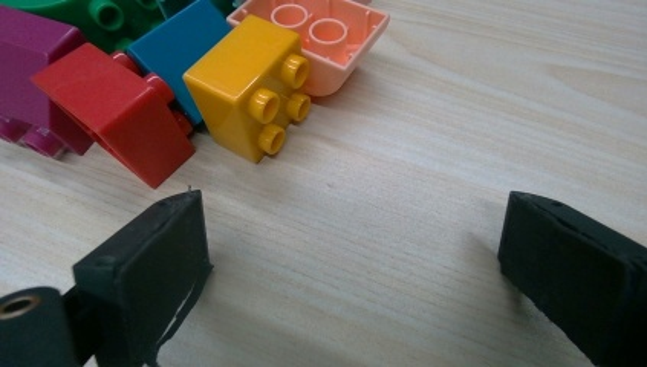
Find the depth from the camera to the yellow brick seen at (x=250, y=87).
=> 9 cm
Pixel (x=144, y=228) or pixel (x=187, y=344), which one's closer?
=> pixel (x=144, y=228)
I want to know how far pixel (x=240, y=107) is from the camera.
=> 9 cm
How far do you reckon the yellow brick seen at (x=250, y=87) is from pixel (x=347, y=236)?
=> 5 cm
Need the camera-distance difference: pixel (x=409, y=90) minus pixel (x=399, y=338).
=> 4 cm
